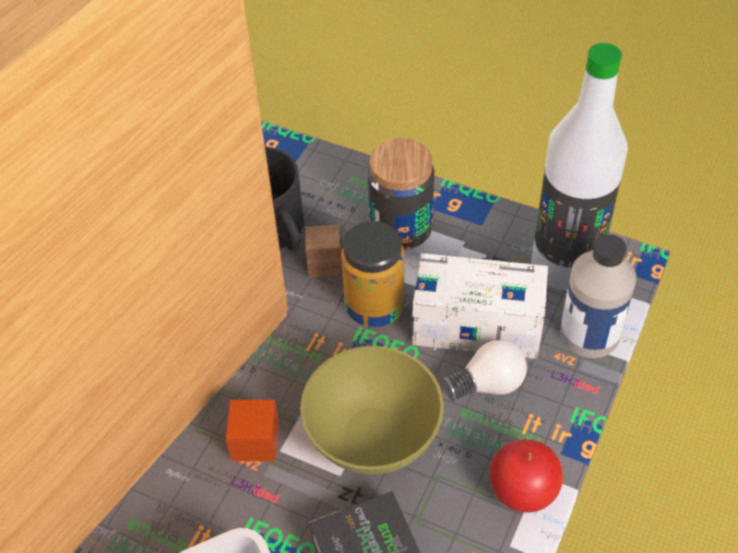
- Less than 200cm between the lens and the box seen at x=478, y=303?
= Yes
- The bottle seen at x=581, y=171 is how far from the camera in centimetres? Just the number.
= 104.6
- Please tell me whether the jar seen at x=402, y=189 or point x=318, y=89 is farther from the camera.
= point x=318, y=89
- Find the difference in distance from the camera, point x=269, y=9 versus point x=255, y=417. Measure in centimetres. Just the number.
= 152.4
- Is the separation between point x=549, y=502 and the camera under 200cm?
= Yes
- What is the Euclidean distance between point x=211, y=326 and the jar seen at x=402, y=189 in centimetres? Just the number.
= 25.3
- What's the distance from my viewpoint to the bulb seen at x=489, y=371 in centimetres? Just the number.
= 107.8
- Pick the farther one: point x=358, y=213 or point x=211, y=326.
= point x=358, y=213
